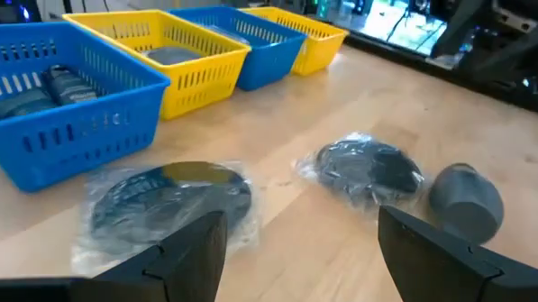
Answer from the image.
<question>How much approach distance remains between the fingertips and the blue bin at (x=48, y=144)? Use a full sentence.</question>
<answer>Only counting the approach direction, the blue bin at (x=48, y=144) is forward of the fingertip plane by 6.4 centimetres.</answer>
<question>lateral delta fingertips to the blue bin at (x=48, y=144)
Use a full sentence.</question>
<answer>For the fingers to line up with the blue bin at (x=48, y=144), the hand should shift 14.1 centimetres left.</answer>
